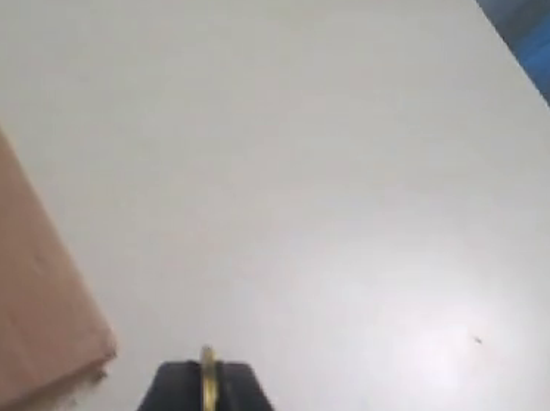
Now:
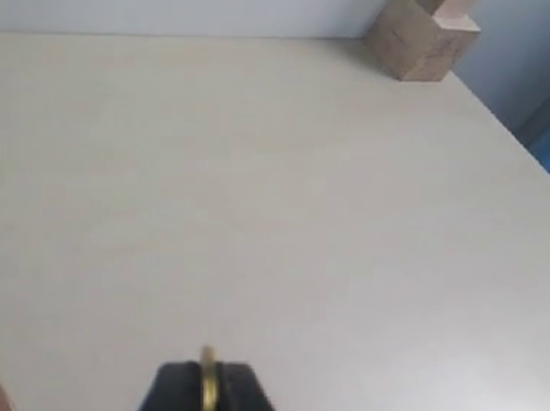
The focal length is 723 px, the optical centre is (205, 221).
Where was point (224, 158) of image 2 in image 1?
[234, 16]
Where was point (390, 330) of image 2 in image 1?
[382, 208]
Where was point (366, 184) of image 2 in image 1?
[366, 64]
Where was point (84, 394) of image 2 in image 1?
[100, 234]
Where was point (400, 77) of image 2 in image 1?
out of view
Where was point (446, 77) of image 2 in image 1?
out of view
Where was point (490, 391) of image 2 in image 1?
[466, 274]
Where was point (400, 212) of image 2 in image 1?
[395, 96]
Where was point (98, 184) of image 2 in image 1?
[109, 23]
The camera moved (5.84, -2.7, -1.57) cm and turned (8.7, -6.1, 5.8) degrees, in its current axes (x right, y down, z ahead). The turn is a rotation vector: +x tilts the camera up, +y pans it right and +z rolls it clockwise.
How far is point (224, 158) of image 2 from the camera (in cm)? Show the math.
In image 1: (234, 16)
Lens distortion: small
Without the rotation = (234, 16) rotated by (-8.7, 6.1, -5.8) degrees = (295, 124)
Disparity in x = 295 - 224 = 71 px
Pixels from centre = 295 - 205 = 90 px
Depth = (focal length * move right - pixels from centre * move ahead) / disparity = (723 * 5.84 - 90 * (-1.57)) / 71 = (4222.32 - (-141.3)) / 71 = 4363.62 / 71 = 61.5 cm
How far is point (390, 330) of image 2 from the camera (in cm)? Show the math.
In image 1: (382, 208)
Lens distortion: small
Without the rotation = (382, 208) rotated by (-8.7, 6.1, -5.8) degrees = (471, 297)
Disparity in x = 471 - 390 = 81 px
Pixels from centre = 471 - 205 = 266 px
Depth = (focal length * move right - pixels from centre * move ahead) / disparity = (723 * 5.84 - 266 * (-1.57)) / 81 = (4222.32 - (-417.62)) / 81 = 4639.94 / 81 = 57.3 cm
